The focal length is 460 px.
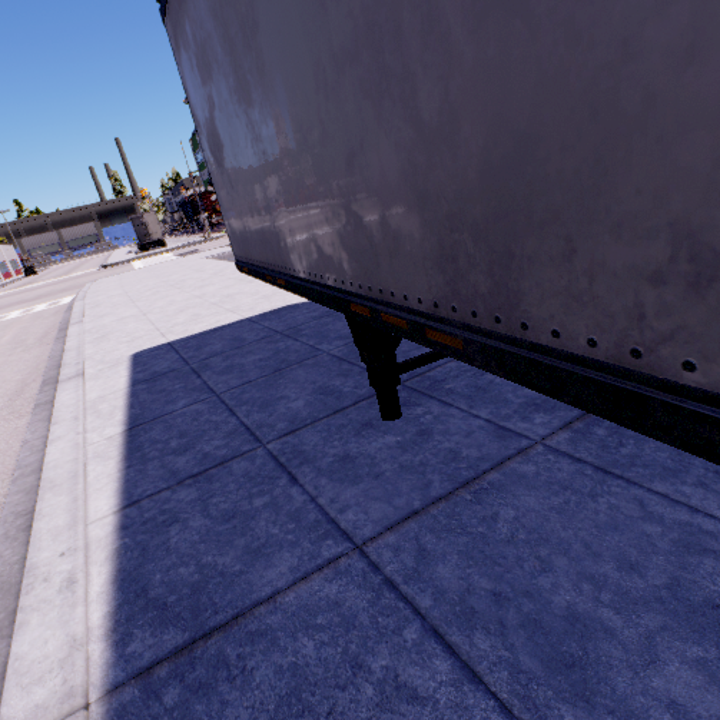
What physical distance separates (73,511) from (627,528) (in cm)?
321

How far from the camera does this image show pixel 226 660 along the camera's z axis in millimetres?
1715

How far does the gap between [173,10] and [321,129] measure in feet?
11.0

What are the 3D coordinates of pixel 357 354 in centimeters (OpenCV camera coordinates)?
(-5, -4, 473)

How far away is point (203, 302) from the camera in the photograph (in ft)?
31.5

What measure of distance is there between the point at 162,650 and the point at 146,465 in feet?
5.87

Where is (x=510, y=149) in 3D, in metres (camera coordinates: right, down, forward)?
(0.40, -0.56, 1.29)

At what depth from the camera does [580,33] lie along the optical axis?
103 centimetres

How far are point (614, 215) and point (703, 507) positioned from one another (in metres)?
1.64

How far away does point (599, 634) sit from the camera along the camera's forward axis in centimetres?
158

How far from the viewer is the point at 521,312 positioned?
4.73ft

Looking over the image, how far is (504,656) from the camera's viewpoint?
1.56m

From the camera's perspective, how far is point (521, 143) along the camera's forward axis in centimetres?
125

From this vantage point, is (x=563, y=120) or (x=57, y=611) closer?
(x=563, y=120)

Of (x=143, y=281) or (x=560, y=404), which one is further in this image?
(x=143, y=281)

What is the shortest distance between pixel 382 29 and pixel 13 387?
27.8 feet

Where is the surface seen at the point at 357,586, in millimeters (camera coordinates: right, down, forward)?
(-17, 999, 1953)

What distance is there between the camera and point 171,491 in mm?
2951

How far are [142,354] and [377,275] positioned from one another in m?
5.46

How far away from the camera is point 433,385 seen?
3691 mm

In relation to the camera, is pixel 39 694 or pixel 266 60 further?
pixel 266 60

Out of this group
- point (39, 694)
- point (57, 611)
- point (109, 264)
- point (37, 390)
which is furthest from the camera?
point (109, 264)

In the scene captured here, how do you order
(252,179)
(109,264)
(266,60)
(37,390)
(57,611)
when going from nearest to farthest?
(57,611), (266,60), (252,179), (37,390), (109,264)
